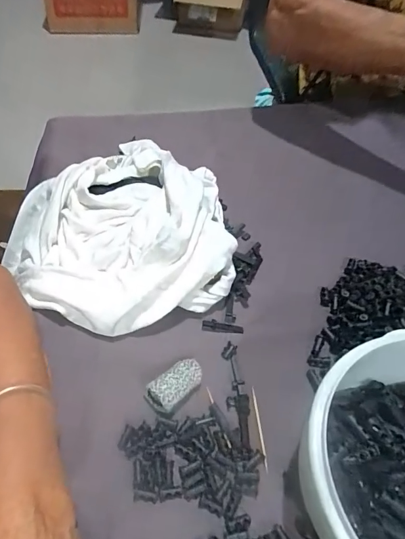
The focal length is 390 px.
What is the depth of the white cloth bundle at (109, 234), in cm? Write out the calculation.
Opposite edges: (5, 247), (236, 246)
True size ≈ 22.2 cm
Apparent size = √((236 - 5)² + (247 - 246)²) = 231 px
Depth = focal length × true size / apparent size = 390 × 22.2 / 231 = 37.5 cm
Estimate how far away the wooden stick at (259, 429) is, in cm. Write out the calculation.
Opposite edges: (252, 387), (266, 471)
True size ≈ 6.4 cm
Apparent size = √((266 - 252)² + (471 - 387)²) = 85 px
Depth = focal length × true size / apparent size = 390 × 6.4 / 85 = 29.4 cm
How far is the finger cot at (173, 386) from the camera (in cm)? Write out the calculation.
Opposite edges: (150, 405), (201, 366)
True size ≈ 5.0 cm
Apparent size = √((201 - 150)² + (405 - 366)²) = 64 px
Depth = focal length × true size / apparent size = 390 × 5.0 / 64 = 30.5 cm
